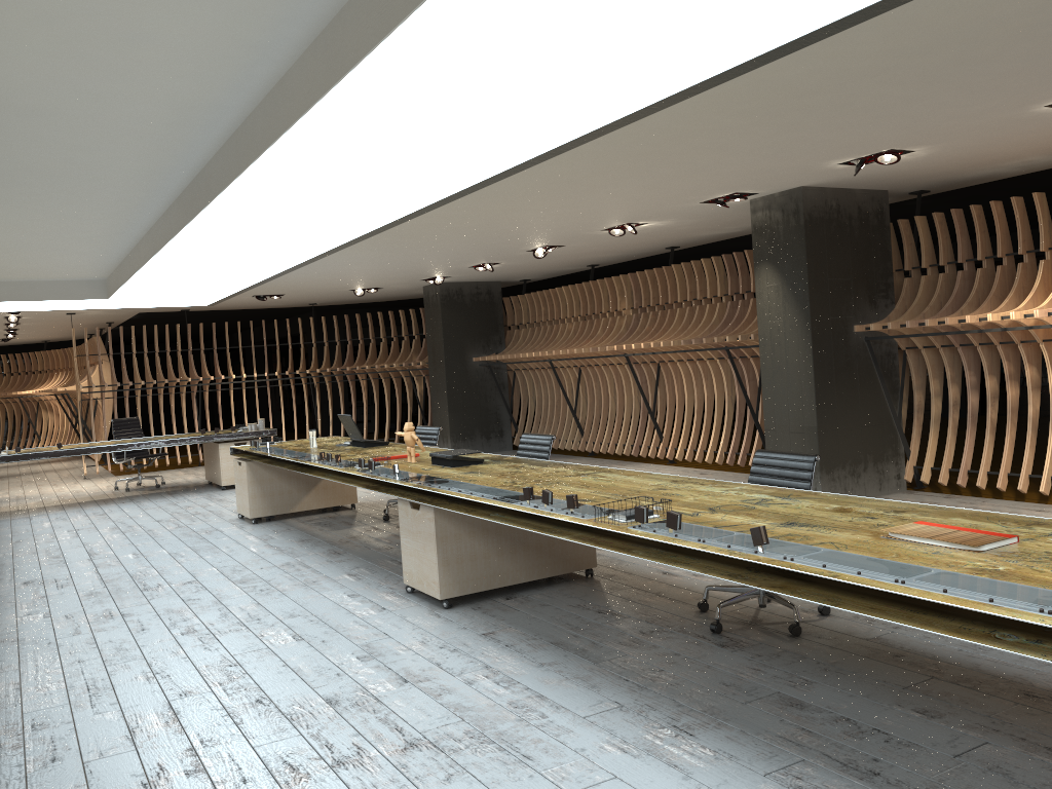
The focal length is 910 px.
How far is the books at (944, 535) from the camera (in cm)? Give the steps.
Edge pixels: (891, 527), (1008, 544)
Actual size ≈ 39.4 cm
Apparent size = sqrt((1008 - 891)^2 + (544 - 527)^2) = 118 px
Distance from the camera = focal length * actual size / apparent size = 910 * 39.4 / 118 = 303.8 cm
